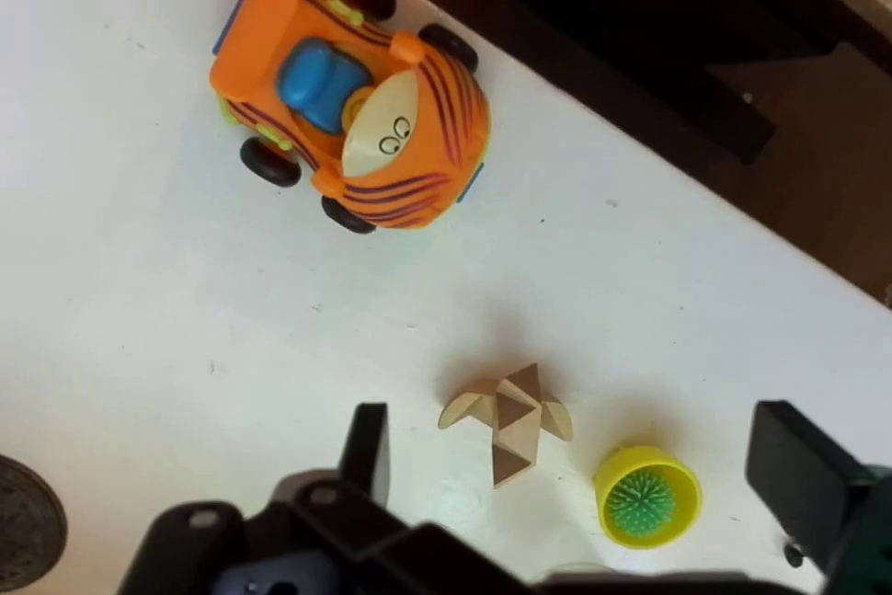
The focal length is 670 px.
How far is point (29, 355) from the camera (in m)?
0.346
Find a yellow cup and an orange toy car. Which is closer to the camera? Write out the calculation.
Yellow cup: pixel (686, 498), depth ≈ 36.5 cm
Orange toy car: pixel (369, 120), depth ≈ 25.9 cm
Comparison: 25.9 < 36.5
Answer: orange toy car
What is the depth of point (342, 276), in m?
0.343
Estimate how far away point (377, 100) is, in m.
0.258
